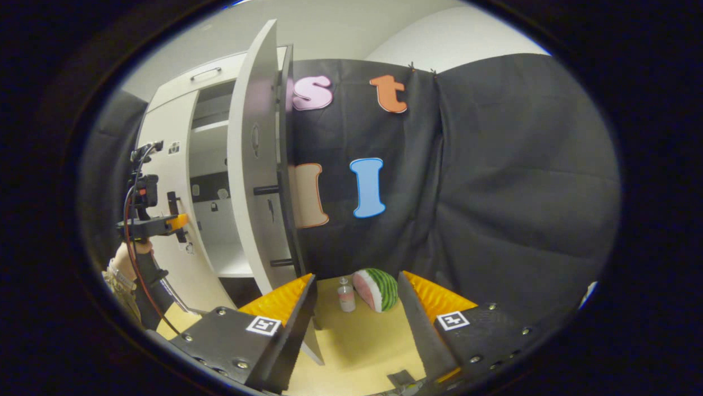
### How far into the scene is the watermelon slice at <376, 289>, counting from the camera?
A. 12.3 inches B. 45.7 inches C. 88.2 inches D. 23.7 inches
D.

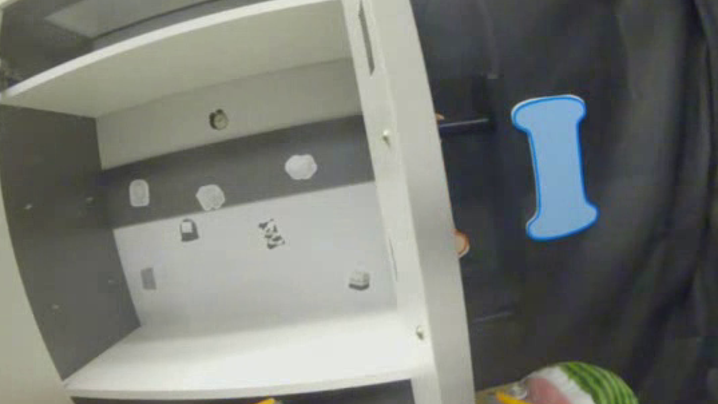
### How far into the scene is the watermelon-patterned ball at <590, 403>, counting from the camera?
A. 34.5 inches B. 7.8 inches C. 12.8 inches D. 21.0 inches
D.

